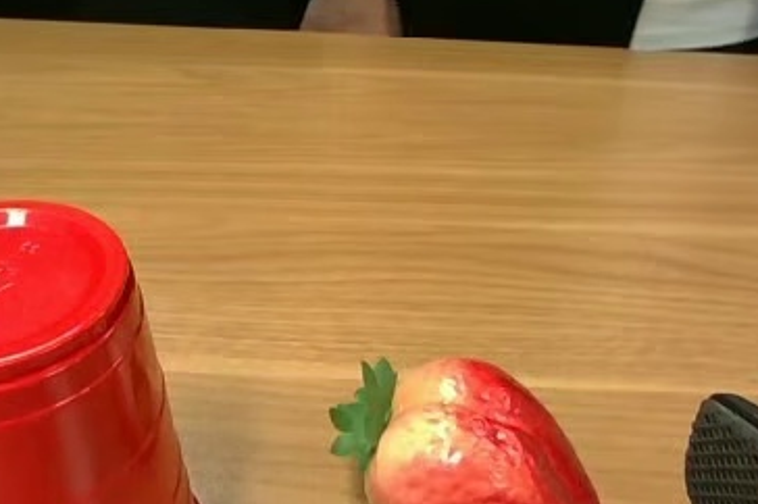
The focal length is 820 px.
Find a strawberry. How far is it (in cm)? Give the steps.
Location: (477, 477)
Endpoints: (361, 465), (579, 465)
Span in the image = 579 - 361 = 218 px
Physical span ≈ 6.5 cm
Depth = focal length × physical span / span in the image = 820 × 6.5 / 218 = 24.4 cm
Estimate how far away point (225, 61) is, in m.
0.57
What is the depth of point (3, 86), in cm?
51.9
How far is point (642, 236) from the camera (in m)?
0.40
